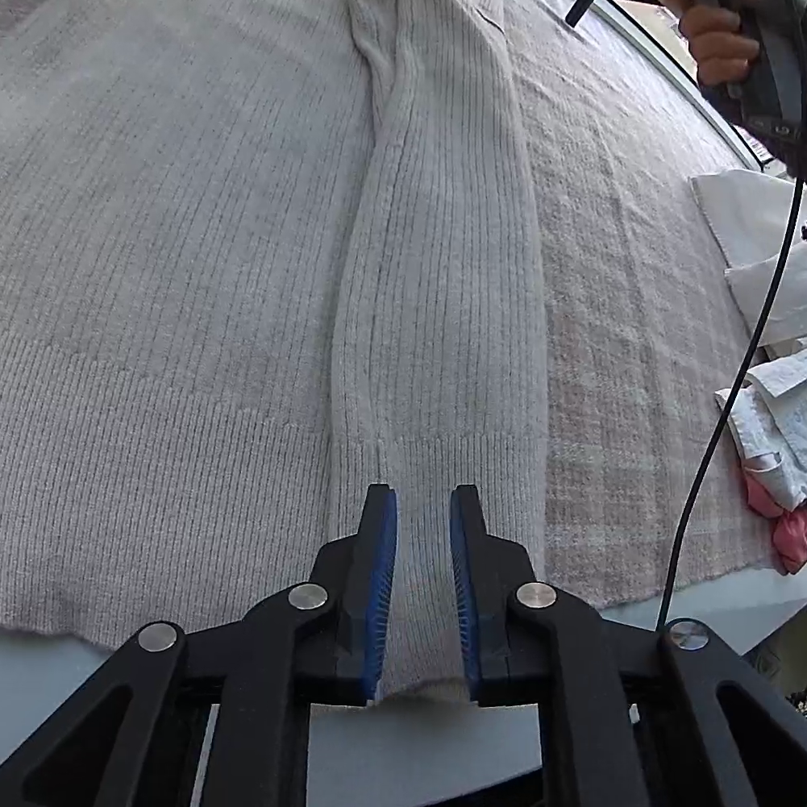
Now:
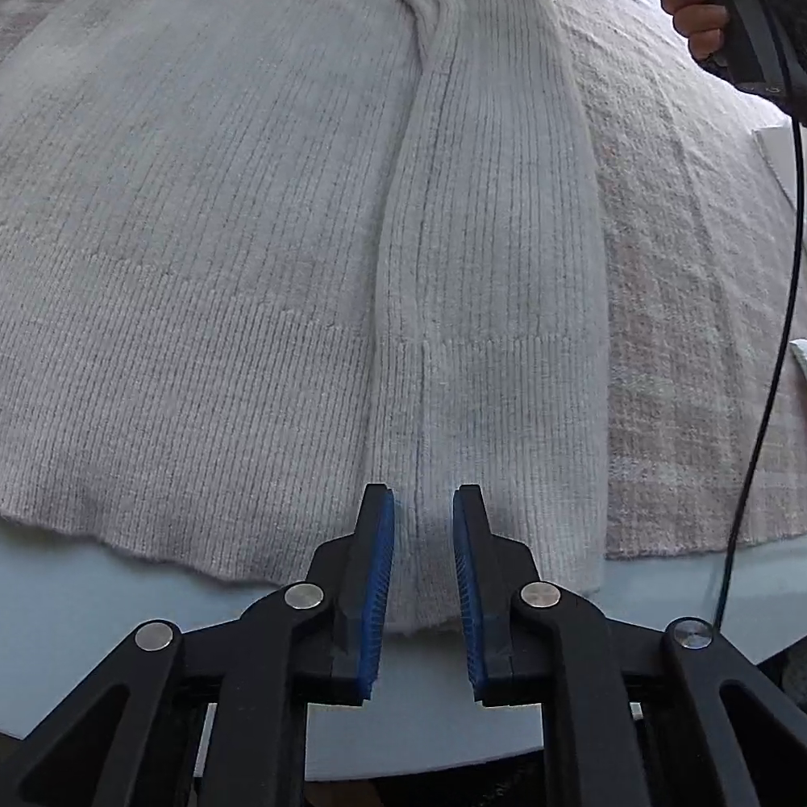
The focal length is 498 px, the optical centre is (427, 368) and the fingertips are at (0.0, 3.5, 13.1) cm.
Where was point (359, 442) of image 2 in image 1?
[317, 536]
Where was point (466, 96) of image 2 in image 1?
[419, 171]
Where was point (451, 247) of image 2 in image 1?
[401, 342]
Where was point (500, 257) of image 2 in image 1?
[449, 354]
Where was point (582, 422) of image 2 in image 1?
[524, 514]
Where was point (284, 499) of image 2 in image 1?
[252, 594]
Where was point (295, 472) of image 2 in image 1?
[260, 569]
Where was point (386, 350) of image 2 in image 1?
[345, 452]
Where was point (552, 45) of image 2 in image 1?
[506, 110]
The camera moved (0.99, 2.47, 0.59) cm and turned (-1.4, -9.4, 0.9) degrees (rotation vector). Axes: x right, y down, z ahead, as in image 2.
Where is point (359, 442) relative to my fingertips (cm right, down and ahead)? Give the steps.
Match in image 1: (317, 536)
Lens distortion: too large to triangulate
Depth by eye ≈ 13.1 cm
Right of the camera = (x - centre x) * depth / focal length = (359 - 427) * 13.1 / 498 = -1.8 cm
Down from the camera = (y - centre y) * depth / focal length = (442 - 368) * 13.1 / 498 = 1.9 cm
From the fingertips = (right, down, depth) - fingertips = (-1.8, 1.9, 13.1) - (0.0, 3.5, 13.1) = (-1.8, -1.6, 0.0) cm
Is that point where the fingertips would close? maybe
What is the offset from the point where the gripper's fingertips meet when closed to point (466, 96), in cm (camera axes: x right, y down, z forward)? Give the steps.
Match in image 1: (419, 171)
Lens distortion: too large to triangulate
Depth by eye ≈ 17.0 cm
Right of the camera ≈ 1.5 cm
Down from the camera ≈ -10.4 cm
From the fingertips = (right, down, depth) - fingertips = (1.5, -10.4, 17.0) - (0.0, 3.5, 13.1) = (1.5, -13.9, 3.9) cm
Is that point where the fingertips would close? no
